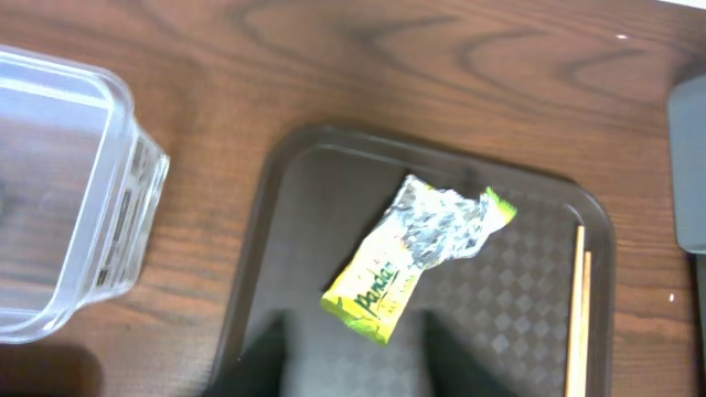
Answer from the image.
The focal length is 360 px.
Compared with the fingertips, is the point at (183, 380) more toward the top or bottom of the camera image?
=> bottom
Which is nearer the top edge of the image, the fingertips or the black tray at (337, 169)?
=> the black tray at (337, 169)
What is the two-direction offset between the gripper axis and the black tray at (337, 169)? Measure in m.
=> left 0.015 and down 0.036
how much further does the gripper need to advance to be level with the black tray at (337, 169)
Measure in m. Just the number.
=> 0.205
